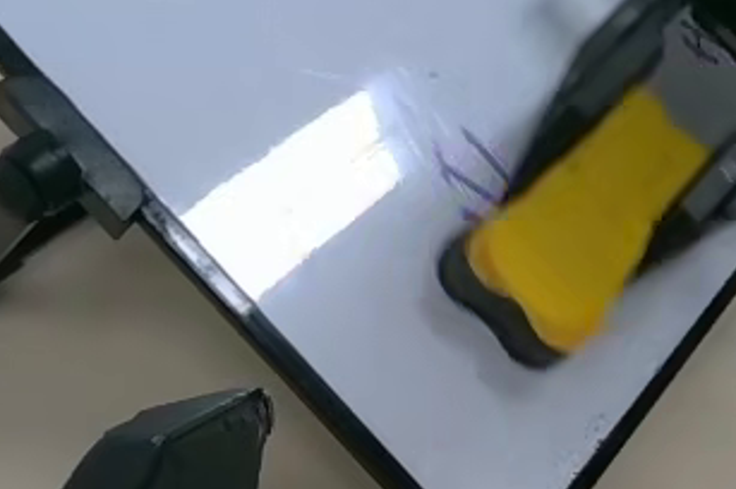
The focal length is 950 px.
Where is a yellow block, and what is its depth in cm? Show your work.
Pixel: (564, 245)
Edge pixels: (549, 170), (639, 260)
Apparent size = √((639 − 549)² + (260 − 170)²) = 127 px
Physical size ≈ 2.8 cm
Depth = focal length × physical size ÷ apparent size = 950 × 2.8 ÷ 127 = 20.9 cm
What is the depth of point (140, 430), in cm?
8.0
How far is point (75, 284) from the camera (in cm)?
24.4
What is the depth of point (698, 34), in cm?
22.2
